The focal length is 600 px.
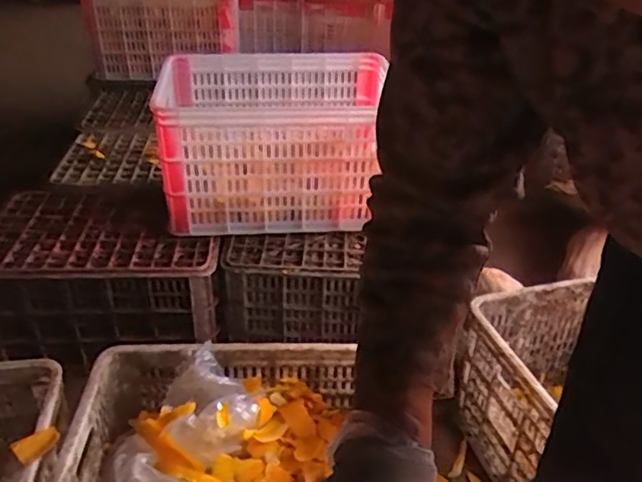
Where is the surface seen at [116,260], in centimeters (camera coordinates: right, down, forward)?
(-43.0, 4.1, 125.6)

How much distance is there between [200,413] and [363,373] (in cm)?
68.5

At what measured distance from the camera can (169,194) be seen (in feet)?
4.203

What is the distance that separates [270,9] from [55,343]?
1.678 metres

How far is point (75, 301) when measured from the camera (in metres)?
1.276

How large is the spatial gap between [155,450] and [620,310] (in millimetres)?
719

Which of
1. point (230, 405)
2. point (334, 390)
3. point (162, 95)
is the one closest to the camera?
point (230, 405)

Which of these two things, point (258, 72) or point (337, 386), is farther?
point (258, 72)

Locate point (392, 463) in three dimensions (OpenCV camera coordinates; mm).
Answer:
(40, 126, 339)

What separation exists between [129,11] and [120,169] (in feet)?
3.308

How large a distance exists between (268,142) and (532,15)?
991 millimetres

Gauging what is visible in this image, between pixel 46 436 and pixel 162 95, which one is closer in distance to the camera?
pixel 46 436

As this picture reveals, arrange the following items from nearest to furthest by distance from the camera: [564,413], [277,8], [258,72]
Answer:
[564,413], [258,72], [277,8]

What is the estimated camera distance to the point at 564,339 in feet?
4.261

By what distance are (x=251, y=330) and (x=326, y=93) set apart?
0.608 m

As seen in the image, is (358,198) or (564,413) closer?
(564,413)

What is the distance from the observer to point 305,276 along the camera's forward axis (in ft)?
4.108

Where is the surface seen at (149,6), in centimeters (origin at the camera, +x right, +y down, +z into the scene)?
(-63.7, -86.9, 221.4)

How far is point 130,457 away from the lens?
3.136 feet

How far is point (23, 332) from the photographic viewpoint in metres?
1.296

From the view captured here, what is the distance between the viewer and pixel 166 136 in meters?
1.176

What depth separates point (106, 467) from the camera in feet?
3.247

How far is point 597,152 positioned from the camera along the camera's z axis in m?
0.288
